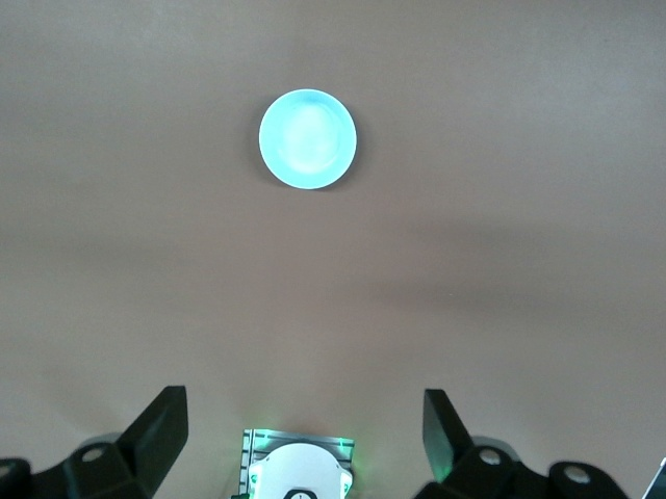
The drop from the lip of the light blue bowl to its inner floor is 0.9 inches.
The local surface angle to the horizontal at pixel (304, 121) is 4 degrees.
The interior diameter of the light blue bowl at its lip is 4.5 inches.
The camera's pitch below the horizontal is 71 degrees.
